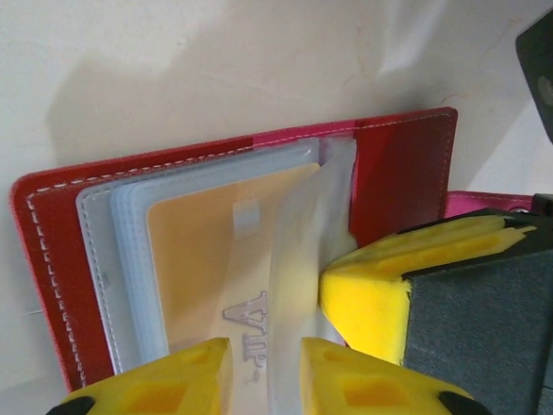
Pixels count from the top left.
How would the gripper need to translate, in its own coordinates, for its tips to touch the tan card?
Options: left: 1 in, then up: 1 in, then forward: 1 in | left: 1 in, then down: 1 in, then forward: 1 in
left: 1 in, then up: 1 in, then forward: 1 in
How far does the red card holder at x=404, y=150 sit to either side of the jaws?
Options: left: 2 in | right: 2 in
right: 2 in
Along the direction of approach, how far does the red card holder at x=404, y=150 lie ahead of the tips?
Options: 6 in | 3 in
3 in
